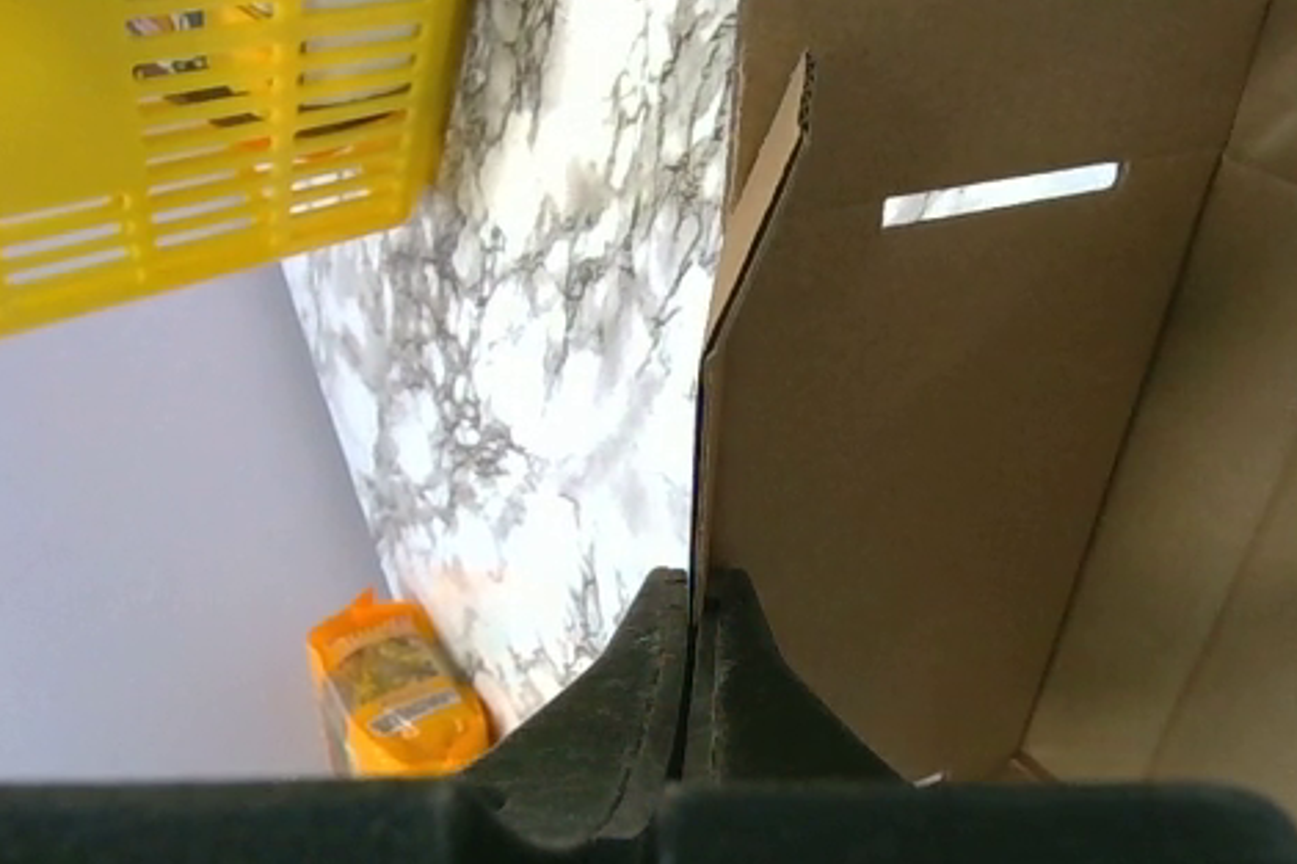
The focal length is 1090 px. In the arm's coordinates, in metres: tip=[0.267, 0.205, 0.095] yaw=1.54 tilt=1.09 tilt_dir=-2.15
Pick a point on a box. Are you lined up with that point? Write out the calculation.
Box: pixel (1143, 470)
Going straight down, the gripper lands at: (870, 547)
Gap right in the picture ≈ 0.008 m
Gap up in the picture ≈ 0.003 m
Picture right, in the arm's axes = (cos(yaw), sin(yaw)) = (cos(1.54), sin(1.54)) = (0.031, 1.000)
Picture up, in the arm's axes = (-sin(yaw), cos(yaw)) = (-1.000, 0.031)
Move = gap right × picture right + gap up × picture up = 0.008 × (0.031, 1.000) + 0.003 × (-1.000, 0.031) = (-0.003, 0.008) m
Goal = tip + move = (0.267, 0.205) + (-0.003, 0.008) = (0.264, 0.213) m
Length of the move = √((-0.003)² + 0.008²) = 0.009 m
Lined up (within 0.02 m)? 0.009 < 0.02, so yes
